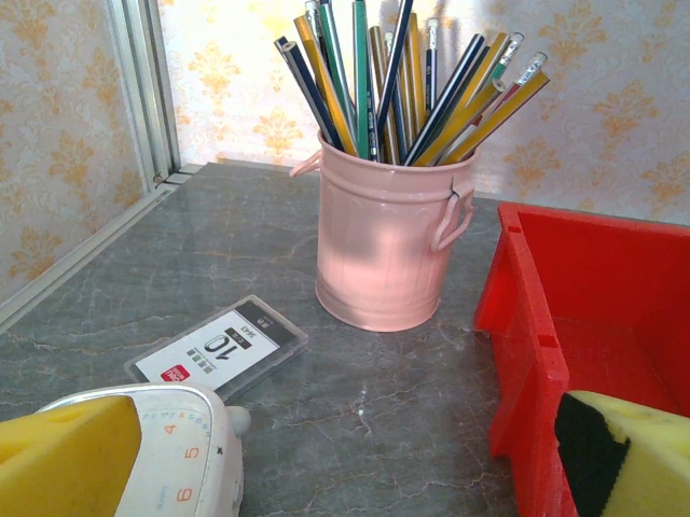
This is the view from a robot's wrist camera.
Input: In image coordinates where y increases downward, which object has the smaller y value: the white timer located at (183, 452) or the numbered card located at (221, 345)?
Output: the numbered card
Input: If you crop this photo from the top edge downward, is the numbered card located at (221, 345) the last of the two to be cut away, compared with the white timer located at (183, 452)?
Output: no
